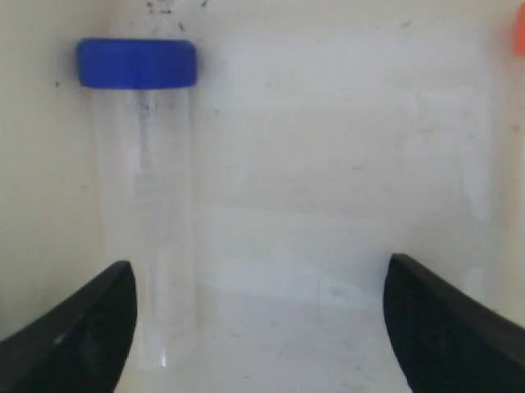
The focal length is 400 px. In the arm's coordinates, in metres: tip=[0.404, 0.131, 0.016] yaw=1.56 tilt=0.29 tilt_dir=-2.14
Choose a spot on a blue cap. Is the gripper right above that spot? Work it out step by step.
Blue cap: at (138, 64)
Going straight down, the gripper lands at: (275, 256)
Error right in the image ≈ -0.036 m
Error up in the image ≈ 0.063 m
Image right, in the arm's axes = (cos(yaw), sin(yaw)) = (cos(1.56), sin(1.56)) = (0.011, 1.000)
Image up, in the arm's axes = (-sin(yaw), cos(yaw)) = (-1.000, 0.011)
Move = error right * image right + error up * image up = -0.036 * (0.011, 1.000) + 0.063 * (-1.000, 0.011) = (-0.063, -0.035) m
Target = tip + move = (0.404, 0.131) + (-0.063, -0.035) = (0.341, 0.096) m
Distance to move = sqrt((-0.063)^2 + (-0.035)^2) = 0.072 m
Lined up (within 0.02 m)? 0.072 >= 0.02, so no
